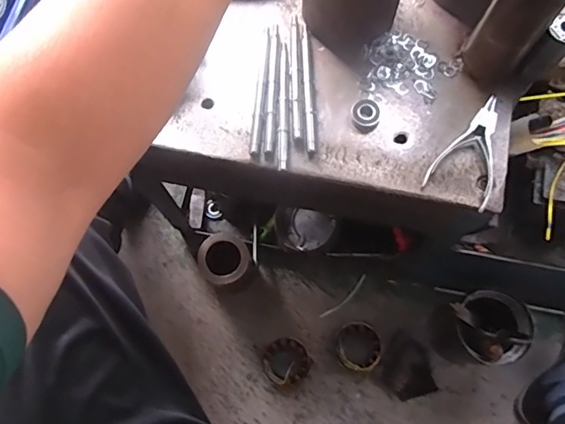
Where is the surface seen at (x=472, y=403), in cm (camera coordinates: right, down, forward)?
(34.3, 34.5, 86.1)

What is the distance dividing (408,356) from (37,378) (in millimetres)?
628

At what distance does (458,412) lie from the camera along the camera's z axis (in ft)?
2.817

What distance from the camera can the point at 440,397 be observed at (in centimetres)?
86.2

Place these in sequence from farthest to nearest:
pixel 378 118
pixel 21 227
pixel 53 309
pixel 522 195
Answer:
pixel 522 195 > pixel 378 118 > pixel 53 309 > pixel 21 227

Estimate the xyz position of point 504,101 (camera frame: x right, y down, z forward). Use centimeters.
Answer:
(25.4, -12.7, 54.7)

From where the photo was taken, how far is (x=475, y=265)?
2.890ft

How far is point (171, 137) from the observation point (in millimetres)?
538

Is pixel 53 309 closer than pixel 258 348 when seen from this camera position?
Yes

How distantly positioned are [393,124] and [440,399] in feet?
1.854

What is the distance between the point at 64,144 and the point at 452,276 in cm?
79.5

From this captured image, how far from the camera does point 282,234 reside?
920mm

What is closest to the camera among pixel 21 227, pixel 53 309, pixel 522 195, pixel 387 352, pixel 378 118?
pixel 21 227

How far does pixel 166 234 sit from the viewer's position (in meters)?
0.950

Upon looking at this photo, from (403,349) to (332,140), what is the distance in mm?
502

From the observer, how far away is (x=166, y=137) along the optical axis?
53.7cm

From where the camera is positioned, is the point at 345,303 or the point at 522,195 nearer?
the point at 522,195

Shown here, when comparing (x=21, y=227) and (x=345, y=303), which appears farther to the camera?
(x=345, y=303)

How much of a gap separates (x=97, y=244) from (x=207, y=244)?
31.4cm

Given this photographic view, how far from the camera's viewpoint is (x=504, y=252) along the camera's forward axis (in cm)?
67.3

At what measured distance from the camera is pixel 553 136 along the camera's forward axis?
0.606m

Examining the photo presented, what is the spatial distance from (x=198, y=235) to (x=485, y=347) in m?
0.533

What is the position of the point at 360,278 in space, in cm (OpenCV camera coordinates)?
(15.0, 12.9, 92.5)
